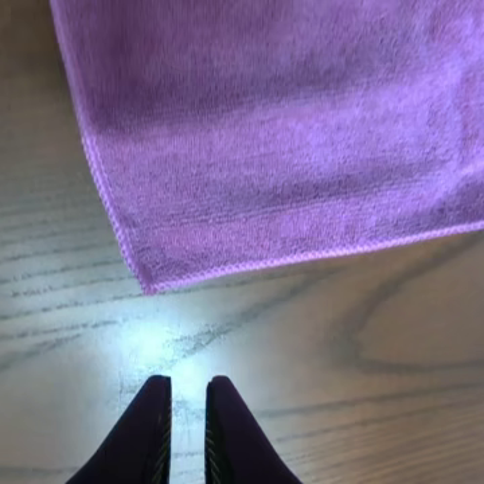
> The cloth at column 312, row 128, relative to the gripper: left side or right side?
right
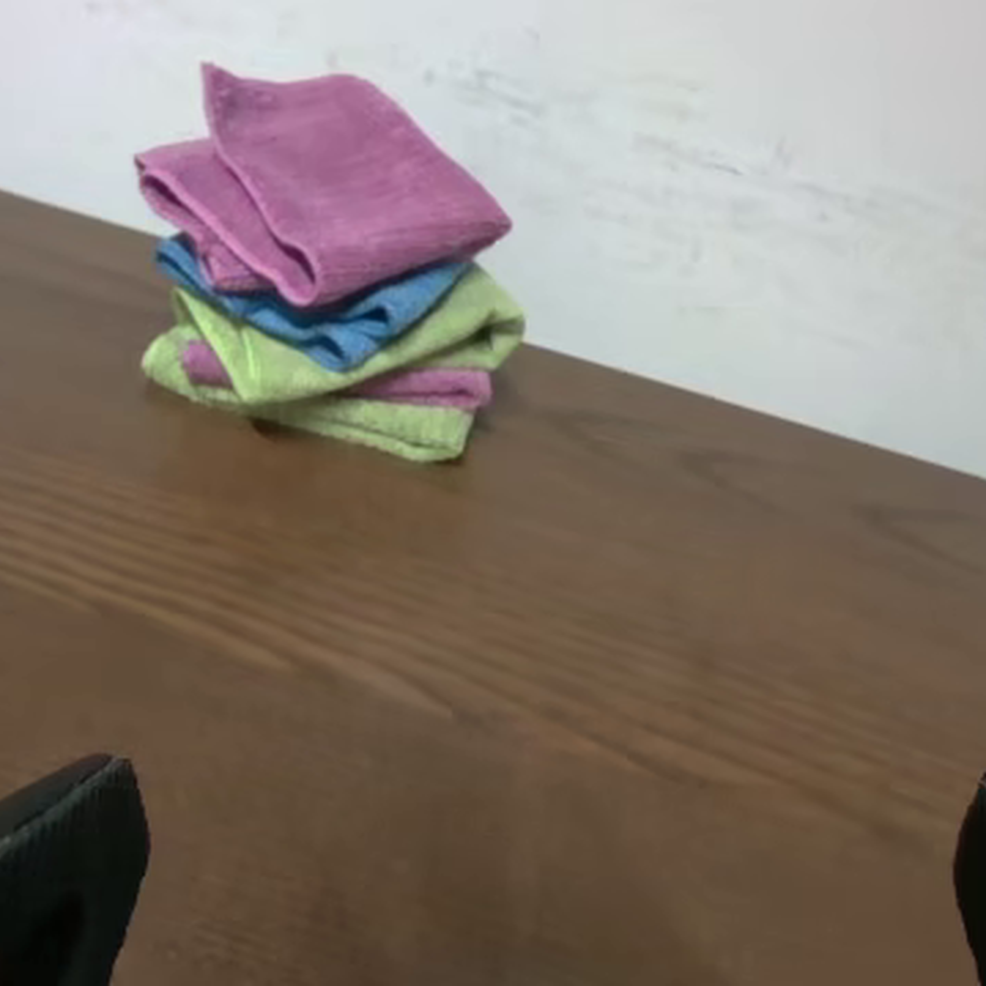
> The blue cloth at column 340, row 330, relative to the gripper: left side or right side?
left
